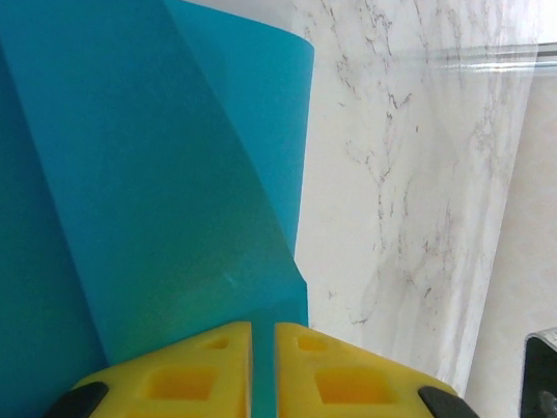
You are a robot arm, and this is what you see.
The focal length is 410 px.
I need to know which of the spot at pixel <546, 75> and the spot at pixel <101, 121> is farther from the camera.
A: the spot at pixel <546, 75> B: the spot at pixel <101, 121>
A

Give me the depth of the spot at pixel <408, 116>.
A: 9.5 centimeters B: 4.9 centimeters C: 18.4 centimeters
C

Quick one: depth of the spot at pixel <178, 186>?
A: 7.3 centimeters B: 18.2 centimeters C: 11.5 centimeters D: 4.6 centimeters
A

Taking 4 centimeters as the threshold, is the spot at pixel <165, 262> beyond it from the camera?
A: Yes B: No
A

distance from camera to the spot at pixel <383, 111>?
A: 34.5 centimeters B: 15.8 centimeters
B

